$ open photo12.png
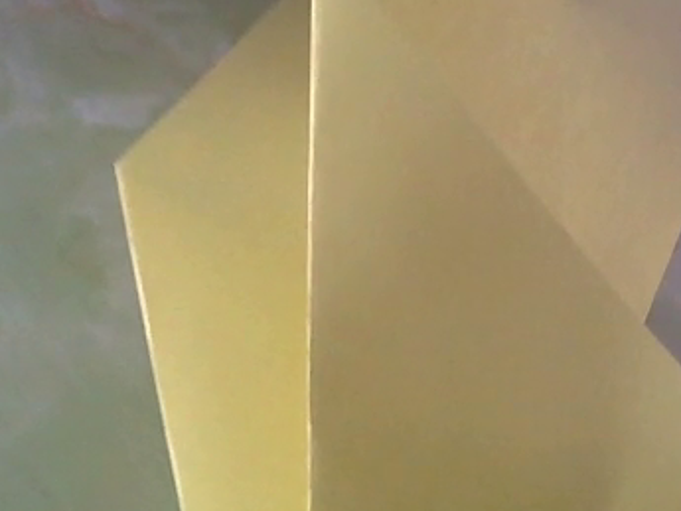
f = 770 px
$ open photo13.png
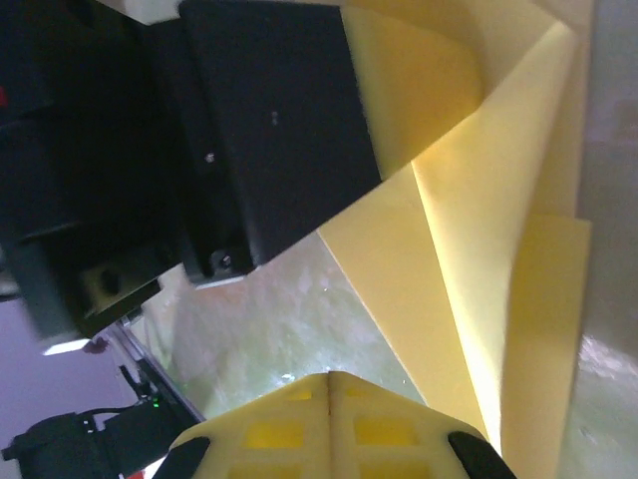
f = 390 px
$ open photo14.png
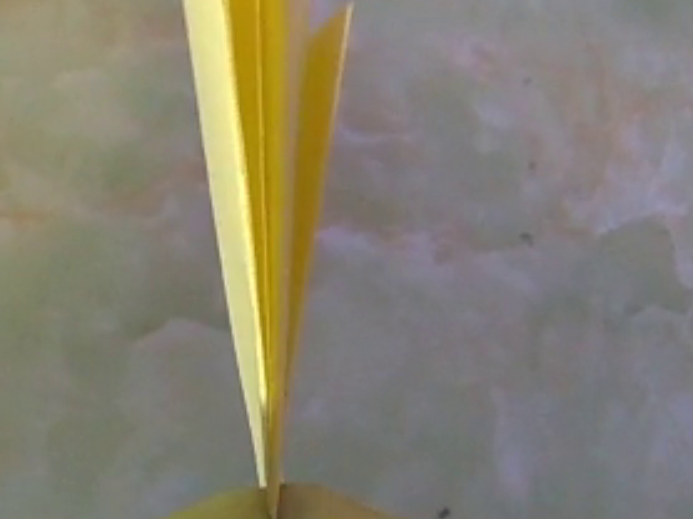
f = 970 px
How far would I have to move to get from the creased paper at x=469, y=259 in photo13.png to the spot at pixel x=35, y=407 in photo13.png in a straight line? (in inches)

Roughly 29.8 inches

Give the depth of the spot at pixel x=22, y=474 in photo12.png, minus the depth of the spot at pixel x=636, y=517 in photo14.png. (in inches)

-6.4 inches

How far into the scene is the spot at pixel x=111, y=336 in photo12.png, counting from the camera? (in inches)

Roughly 5.0 inches

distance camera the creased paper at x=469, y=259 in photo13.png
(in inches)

Roughly 4.5 inches

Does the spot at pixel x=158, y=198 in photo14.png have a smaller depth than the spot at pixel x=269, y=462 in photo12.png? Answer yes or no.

No

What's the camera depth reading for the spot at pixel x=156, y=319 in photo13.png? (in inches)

Roughly 16.0 inches

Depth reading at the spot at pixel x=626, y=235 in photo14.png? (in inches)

Roughly 11.2 inches

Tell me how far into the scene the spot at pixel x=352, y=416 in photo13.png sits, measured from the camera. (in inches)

Roughly 2.7 inches

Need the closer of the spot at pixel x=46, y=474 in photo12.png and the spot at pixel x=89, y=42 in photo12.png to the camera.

The spot at pixel x=46, y=474 in photo12.png

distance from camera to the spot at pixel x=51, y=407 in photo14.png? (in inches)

Roughly 6.8 inches

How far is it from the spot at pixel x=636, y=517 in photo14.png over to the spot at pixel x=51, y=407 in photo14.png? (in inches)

Roughly 6.9 inches

